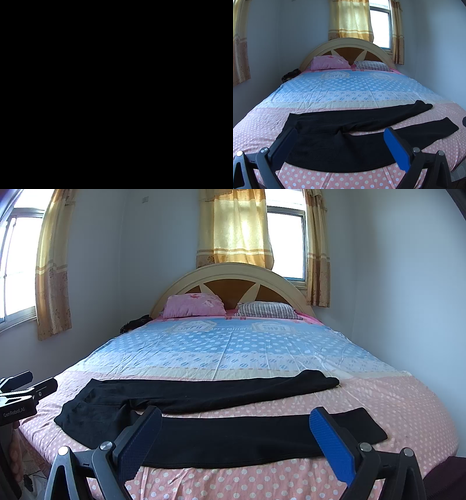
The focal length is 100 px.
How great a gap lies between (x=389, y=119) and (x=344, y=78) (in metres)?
0.764

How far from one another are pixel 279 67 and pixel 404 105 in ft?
7.429

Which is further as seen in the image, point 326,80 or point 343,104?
point 326,80

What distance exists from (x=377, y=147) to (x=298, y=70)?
1.987 metres

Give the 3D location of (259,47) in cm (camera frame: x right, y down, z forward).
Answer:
(-141.9, -78.7, 106.0)

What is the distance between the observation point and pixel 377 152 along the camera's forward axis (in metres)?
0.281

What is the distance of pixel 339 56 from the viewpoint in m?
1.638

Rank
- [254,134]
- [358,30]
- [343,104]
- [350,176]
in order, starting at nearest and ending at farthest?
[350,176] → [254,134] → [343,104] → [358,30]

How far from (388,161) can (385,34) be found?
2292mm

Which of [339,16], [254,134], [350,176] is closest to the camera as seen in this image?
[350,176]

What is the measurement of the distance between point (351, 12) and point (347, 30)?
1.360ft

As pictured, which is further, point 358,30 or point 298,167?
point 358,30

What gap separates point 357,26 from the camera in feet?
5.552

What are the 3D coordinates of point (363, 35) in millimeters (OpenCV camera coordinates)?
(294, -1151, 1792)

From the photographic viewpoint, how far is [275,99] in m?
0.586

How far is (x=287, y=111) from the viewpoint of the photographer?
1.545ft

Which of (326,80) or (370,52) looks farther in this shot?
(370,52)

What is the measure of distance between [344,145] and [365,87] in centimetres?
62.6

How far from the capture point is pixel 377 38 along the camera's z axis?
1891 mm

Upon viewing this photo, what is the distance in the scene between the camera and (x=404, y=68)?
2.027m

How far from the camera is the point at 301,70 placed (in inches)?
73.54

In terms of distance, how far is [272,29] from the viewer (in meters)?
1.292

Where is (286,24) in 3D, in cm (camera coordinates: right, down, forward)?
(-125.5, -149.1, 147.3)
